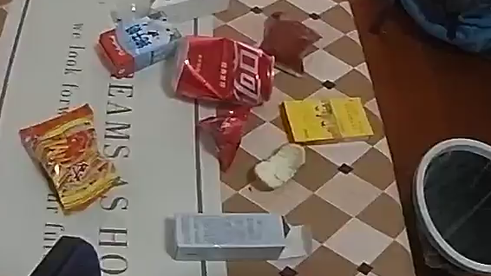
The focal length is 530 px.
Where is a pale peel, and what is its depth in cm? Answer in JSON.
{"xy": [277, 167], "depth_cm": 55.6}
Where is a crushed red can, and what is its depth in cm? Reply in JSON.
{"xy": [223, 80], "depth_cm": 56.4}
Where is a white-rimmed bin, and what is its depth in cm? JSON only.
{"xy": [476, 204], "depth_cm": 95.9}
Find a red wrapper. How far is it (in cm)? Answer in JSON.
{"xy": [225, 134], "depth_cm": 52.2}
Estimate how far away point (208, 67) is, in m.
0.559
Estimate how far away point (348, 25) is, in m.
0.736
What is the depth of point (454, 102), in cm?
133.4
